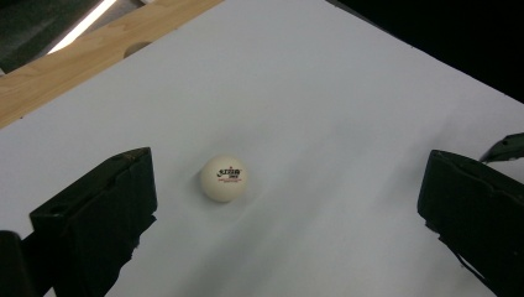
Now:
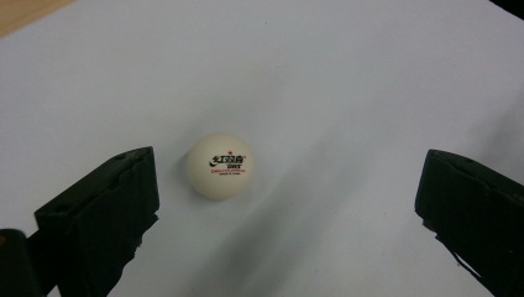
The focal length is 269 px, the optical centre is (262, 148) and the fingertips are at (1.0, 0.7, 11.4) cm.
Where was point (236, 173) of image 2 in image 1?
[235, 181]
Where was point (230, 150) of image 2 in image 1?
[231, 165]
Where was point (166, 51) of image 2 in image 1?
[182, 98]
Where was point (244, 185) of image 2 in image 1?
[241, 190]
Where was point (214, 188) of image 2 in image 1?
[220, 192]
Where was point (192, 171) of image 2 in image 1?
[204, 181]
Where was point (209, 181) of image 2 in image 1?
[216, 187]
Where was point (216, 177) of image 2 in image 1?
[222, 184]
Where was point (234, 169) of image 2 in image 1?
[234, 178]
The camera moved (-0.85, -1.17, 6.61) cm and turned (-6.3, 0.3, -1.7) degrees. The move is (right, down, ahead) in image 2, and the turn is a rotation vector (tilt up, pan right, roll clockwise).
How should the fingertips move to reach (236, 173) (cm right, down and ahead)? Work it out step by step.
Match in image 1: (235, 181)
Lens distortion: small
With the camera's turn undone = (235, 181) rotated by (6.3, -0.3, 1.7) degrees = (233, 150)
Disparity in y = 150 - 173 = -23 px
Pixels from centre = 150 - 148 = 2 px
Depth = (focal length * move down - pixels from centre * move ahead) / disparity = (269 * (-1.17) - 2 * 6.61) / (-23) = (-314.73 - 13.22) / (-23) = -327.95 / (-23) = 14.3 cm
Right of the camera = (x - centre x) * depth / focal length = (236 - 262) * 14.3 / 269 = -1.4 cm
Down from the camera = (y - centre y) * depth / focal length = (173 - 148) * 14.3 / 269 = 1.3 cm
From the fingertips = (right, down, depth) - fingertips = (-1.4, 1.3, 14.3) - (1.0, 0.7, 11.4) = (-2.4, 0.6, 2.9) cm
Between the fingers? no
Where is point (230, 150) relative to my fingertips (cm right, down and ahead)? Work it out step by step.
Match in image 1: (231, 165)
Lens distortion: small
With the camera's turn undone = (231, 165) rotated by (6.3, -0.3, 1.7) degrees = (230, 134)
Disparity in y = 134 - 150 = -16 px
Pixels from centre = 134 - 148 = -14 px
Depth = (focal length * move down - pixels from centre * move ahead) / disparity = (269 * (-1.17) - (-14) * 6.61) / (-16) = (-314.73 - (-92.54)) / (-16) = -222.19 / (-16) = 13.9 cm
Right of the camera = (x - centre x) * depth / focal length = (230 - 262) * 13.9 / 269 = -1.7 cm
Down from the camera = (y - centre y) * depth / focal length = (150 - 148) * 13.9 / 269 = 0.1 cm
From the fingertips = (right, down, depth) - fingertips = (-1.7, 0.1, 13.9) - (1.0, 0.7, 11.4) = (-2.7, -0.6, 2.5) cm
Between the fingers? no
